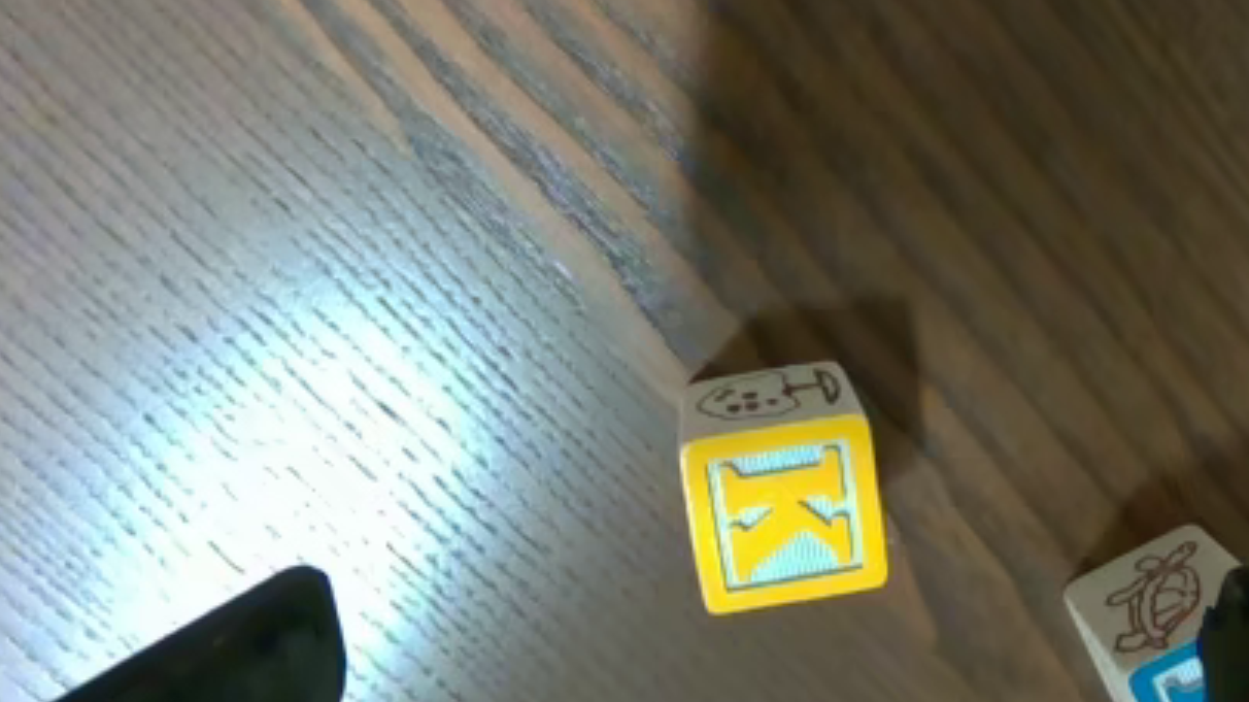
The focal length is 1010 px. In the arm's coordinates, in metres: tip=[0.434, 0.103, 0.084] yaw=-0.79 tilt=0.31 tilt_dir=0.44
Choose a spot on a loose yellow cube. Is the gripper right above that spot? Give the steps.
Loose yellow cube: pixel (783, 524)
Going straight down, the gripper lands at: (716, 421)
Offset right in the image ≈ 0.011 m
Offset up in the image ≈ -0.016 m
Image right, in the arm's axes = (cos(yaw), sin(yaw)) = (cos(-0.79), sin(-0.79)) = (0.704, -0.710)
Image up, in the arm's axes = (-sin(yaw), cos(yaw)) = (0.710, 0.704)
Move = offset right × image right + offset up × image up = 0.011 × (0.704, -0.710) + (-0.016) × (0.710, 0.704) = (-0.004, -0.019) m
Goal = tip + move = (0.434, 0.103) + (-0.004, -0.019) = (0.430, 0.084) m
Distance to move = √((-0.004)² + (-0.019)²) = 0.019 m
Lined up (within 0.02 m)? 0.019 < 0.02, so yes
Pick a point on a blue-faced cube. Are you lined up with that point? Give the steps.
Blue-faced cube: pixel (1167, 663)
Going straight down, the gripper lands at: (716, 421)
Offset right in the image ≈ 0.077 m
Offset up in the image ≈ -0.043 m
Image right, in the arm's axes = (cos(yaw), sin(yaw)) = (cos(-0.79), sin(-0.79)) = (0.704, -0.710)
Image up, in the arm's axes = (-sin(yaw), cos(yaw)) = (0.710, 0.704)
Move = offset right × image right + offset up × image up = 0.077 × (0.704, -0.710) + (-0.043) × (0.710, 0.704) = (0.024, -0.085) m
Goal = tip + move = (0.434, 0.103) + (0.024, -0.085) = (0.458, 0.018) m
Distance to move = √(0.024² + (-0.085)²) = 0.088 m
Lined up (within 0.02 m)? 0.088 ≥ 0.02, so no
